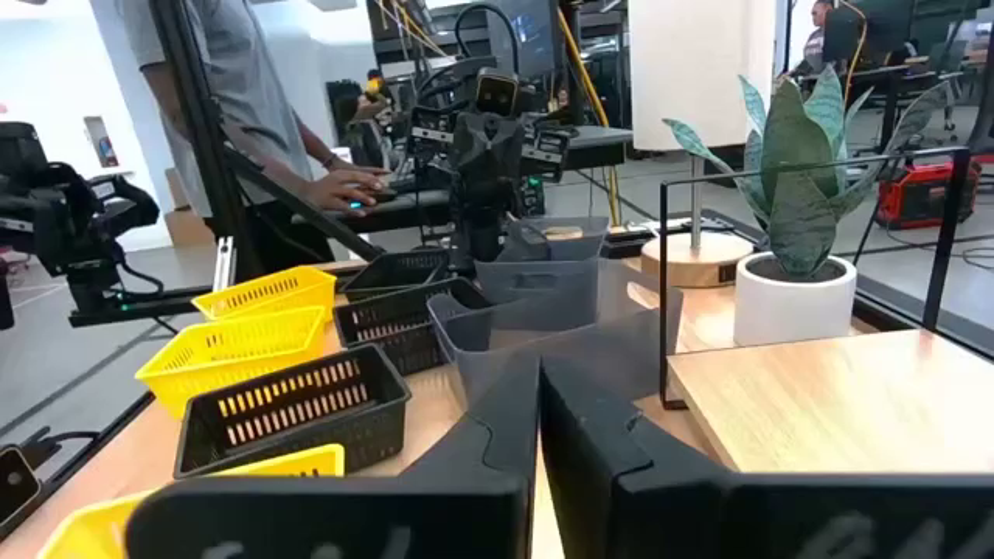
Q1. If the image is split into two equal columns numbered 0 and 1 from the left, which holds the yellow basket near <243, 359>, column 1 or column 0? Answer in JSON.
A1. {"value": "column 0"}

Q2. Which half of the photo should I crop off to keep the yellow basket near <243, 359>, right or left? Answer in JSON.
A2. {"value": "right"}

